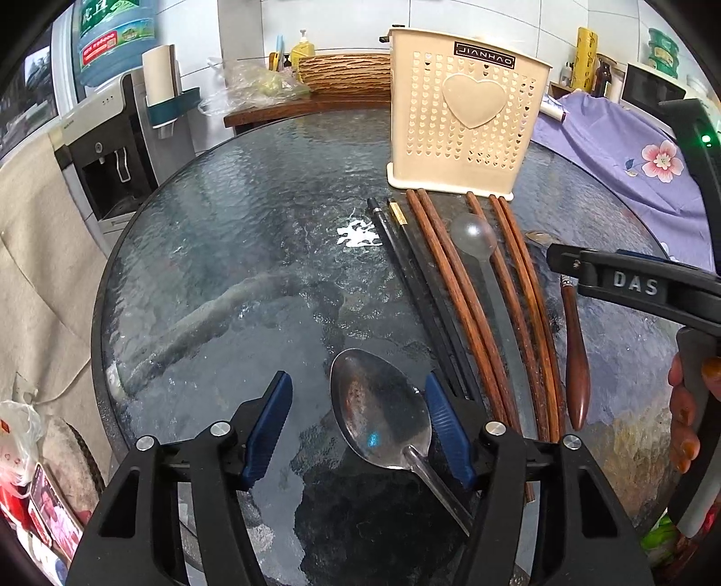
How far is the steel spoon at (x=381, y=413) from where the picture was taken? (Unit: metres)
Roughly 0.107 m.
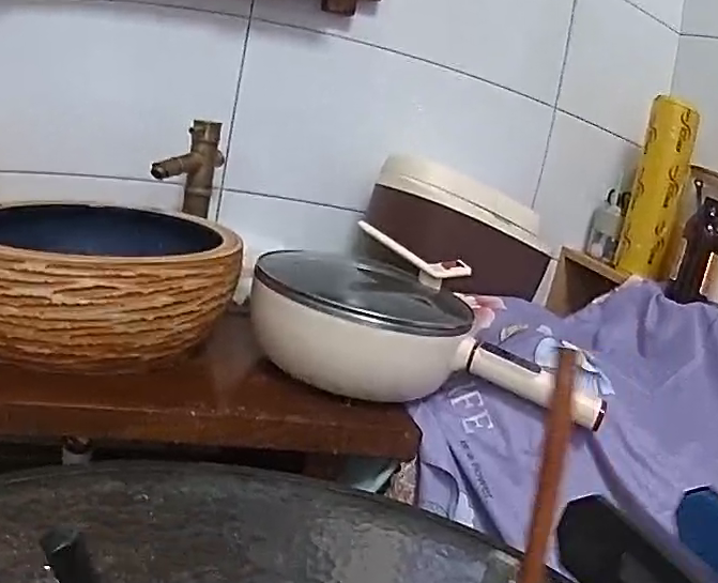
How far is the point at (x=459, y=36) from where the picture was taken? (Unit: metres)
Roughly 1.136 m.
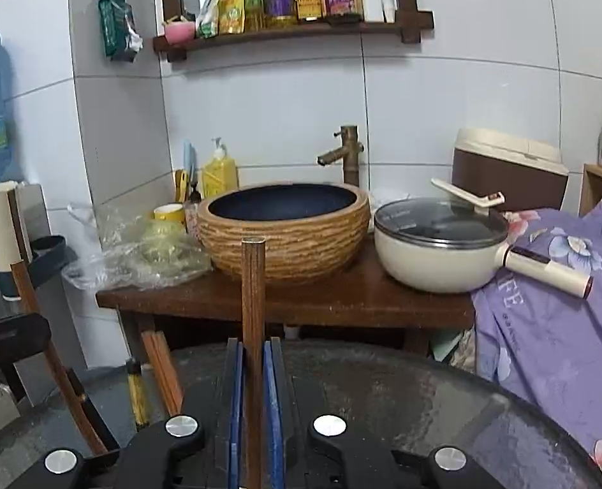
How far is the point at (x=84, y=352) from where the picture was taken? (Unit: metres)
Roughly 0.960 m.
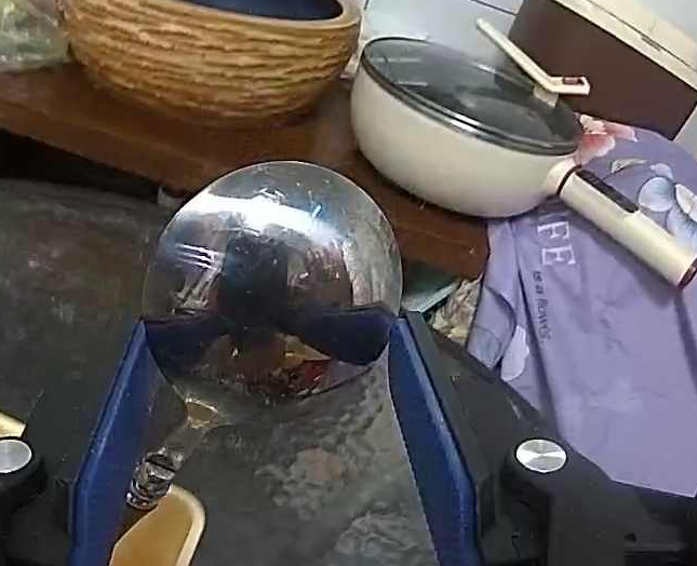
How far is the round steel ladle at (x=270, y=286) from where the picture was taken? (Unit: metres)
Roughly 0.117 m.
